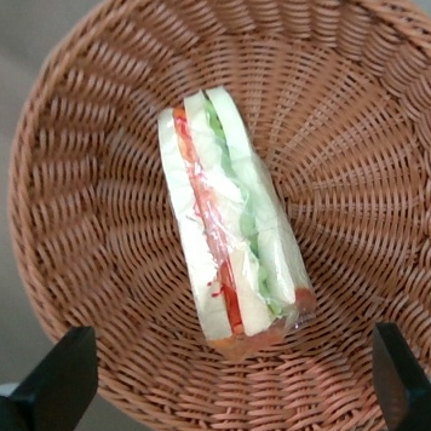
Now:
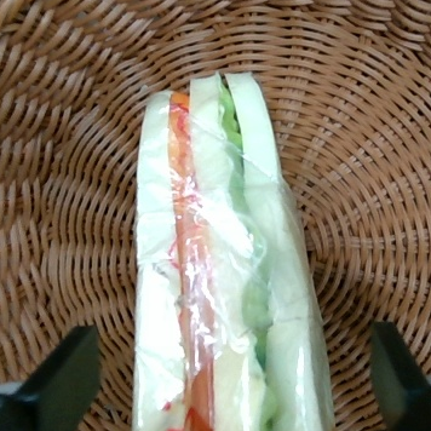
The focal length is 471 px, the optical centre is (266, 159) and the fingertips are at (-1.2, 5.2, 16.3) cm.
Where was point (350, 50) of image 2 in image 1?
[288, 55]
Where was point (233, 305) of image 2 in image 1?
[234, 228]
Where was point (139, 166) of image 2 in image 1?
[163, 162]
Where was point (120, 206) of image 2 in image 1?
[152, 192]
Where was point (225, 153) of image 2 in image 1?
[215, 144]
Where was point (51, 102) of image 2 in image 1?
[91, 130]
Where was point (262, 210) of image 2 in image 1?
[243, 173]
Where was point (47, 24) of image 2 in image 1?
[81, 80]
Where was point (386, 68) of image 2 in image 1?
[314, 63]
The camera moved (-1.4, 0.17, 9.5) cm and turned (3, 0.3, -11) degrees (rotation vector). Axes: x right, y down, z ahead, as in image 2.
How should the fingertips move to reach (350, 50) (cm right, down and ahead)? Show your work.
Match in image 1: (288, 55)
Lens distortion: small
Corrected for the turn = (288, 55) rotated by (-3, -0.3, 11) degrees = (302, 86)
Shift in x = 302 - 350 = -48 px
Pixels from centre = 302 - 266 = 36 px
Depth = (focal length * move right - pixels from centre * move ahead) / shift = (471 * (-1.4) - 36 * 9.5) / (-48) = (-659.4 - 342) / (-48) = -1001.4 / (-48) = 20.9 cm
Right of the camera = (x - centre x) * depth / focal length = (350 - 266) * 20.9 / 471 = 3.7 cm
Down from the camera = (y - centre y) * depth / focal length = (50 - 159) * 20.9 / 471 = -4.8 cm
From the fingertips = (right, down, depth) - fingertips = (3.7, -4.8, 20.9) - (-1.2, 5.2, 16.3) = (4.9, -10.0, 4.6) cm
Between the fingers? no
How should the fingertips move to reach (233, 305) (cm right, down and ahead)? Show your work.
Match in image 1: (234, 228)
Lens distortion: small
Corrected for the turn = (234, 228) rotated by (-3, -0.3, 11) degrees = (216, 246)
Shift in y = 246 - 305 = -59 px
Pixels from centre = 246 - 159 = 87 px
Depth = (focal length * move down - pixels from centre * move ahead) / shift = (471 * 0.17 - 87 * 9.5) / (-59) = (80.07 - 826.5) / (-59) = -746.43 / (-59) = 12.7 cm
Right of the camera = (x - centre x) * depth / focal length = (233 - 266) * 12.7 / 471 = -0.9 cm
Down from the camera = (y - centre y) * depth / focal length = (305 - 159) * 12.7 / 471 = 3.9 cm
From the fingertips = (right, down, depth) - fingertips = (-0.9, 3.9, 12.7) - (-1.2, 5.2, 16.3) = (0.3, -1.3, -3.6) cm
Between the fingers? no
